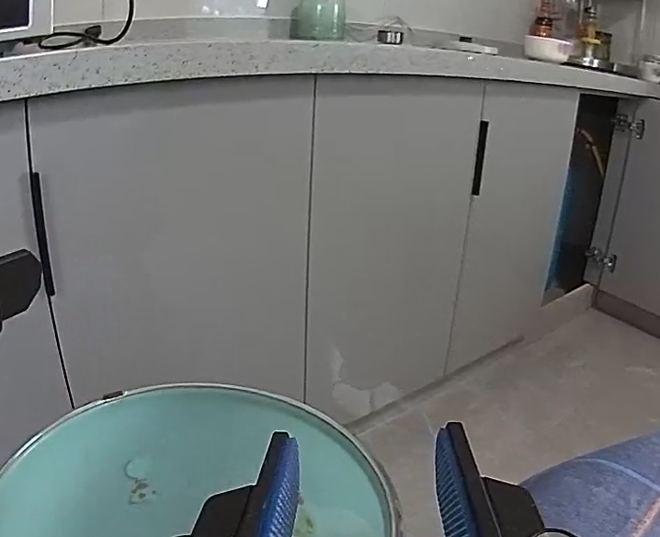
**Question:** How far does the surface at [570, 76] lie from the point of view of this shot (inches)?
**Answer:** 46

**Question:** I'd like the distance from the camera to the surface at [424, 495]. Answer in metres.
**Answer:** 1.03

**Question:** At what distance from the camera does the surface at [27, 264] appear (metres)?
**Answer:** 0.14

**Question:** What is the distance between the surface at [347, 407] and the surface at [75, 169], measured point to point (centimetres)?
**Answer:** 70

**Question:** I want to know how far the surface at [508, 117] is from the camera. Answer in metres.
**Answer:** 1.08

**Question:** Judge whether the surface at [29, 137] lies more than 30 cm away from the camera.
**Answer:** Yep

